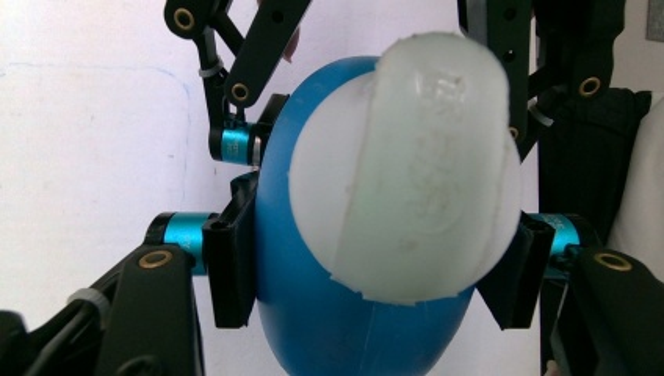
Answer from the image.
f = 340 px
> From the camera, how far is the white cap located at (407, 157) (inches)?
I'd say 2.3 in.
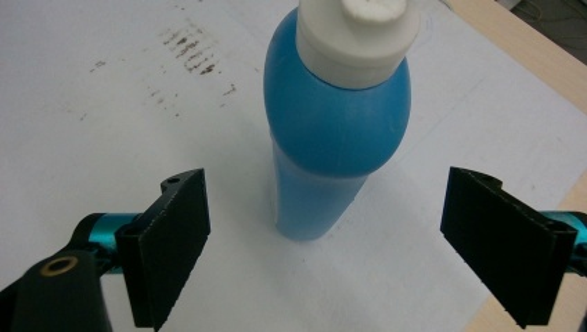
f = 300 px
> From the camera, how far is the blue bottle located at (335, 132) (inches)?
I'd say 3.6 in.
